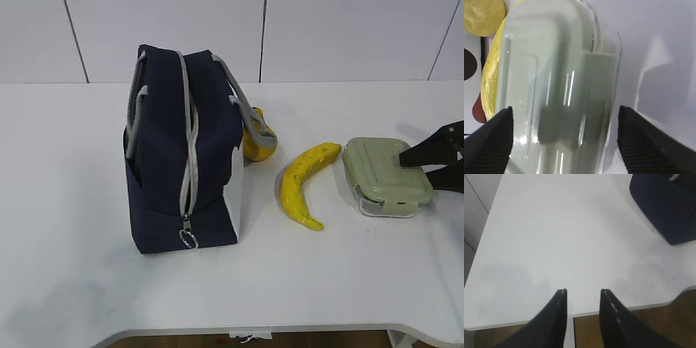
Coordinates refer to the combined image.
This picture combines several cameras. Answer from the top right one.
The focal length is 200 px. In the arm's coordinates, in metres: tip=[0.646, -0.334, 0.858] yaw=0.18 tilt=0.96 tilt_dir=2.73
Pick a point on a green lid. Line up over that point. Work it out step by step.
Green lid: at (557, 68)
Where the gripper would land: (564, 119)
Gap right in the image ≈ 0.012 m (measured parallel to the ground, though from here the point appears left of the landing spot)
Gap up in the image ≈ 0.029 m
Image right, in the arm's axes = (cos(yaw), sin(yaw)) = (cos(0.18), sin(0.18)) = (0.984, 0.179)
Image up, in the arm's axes = (-sin(yaw), cos(yaw)) = (-0.179, 0.984)
Move = gap right × image right + gap up × image up = 0.012 × (0.984, 0.179) + 0.029 × (-0.179, 0.984) = (0.007, 0.031) m
New position = tip + move = (0.646, -0.334) + (0.007, 0.031) = (0.653, -0.303) m
Distance to move = √(0.007² + 0.031²) = 0.032 m
Lined up before moving (within 0.02 m)? 0.032 ≥ 0.02, so no
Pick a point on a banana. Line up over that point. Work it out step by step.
Banana: at (489, 76)
Where the gripper would land: (564, 119)
Gap right in the image ≈ -0.157 m
Gap up in the image ≈ 0.034 m
Image right, in the arm's axes = (cos(yaw), sin(yaw)) = (cos(0.18), sin(0.18)) = (0.984, 0.179)
Image up, in the arm's axes = (-sin(yaw), cos(yaw)) = (-0.179, 0.984)
Move = gap right × image right + gap up × image up = -0.157 × (0.984, 0.179) + 0.034 × (-0.179, 0.984) = (-0.161, 0.005) m
New position = tip + move = (0.646, -0.334) + (-0.161, 0.005) = (0.485, -0.329) m
Distance to move = √((-0.161)² + 0.005²) = 0.161 m
Lined up before moving (within 0.02 m)? 0.161 ≥ 0.02, so no
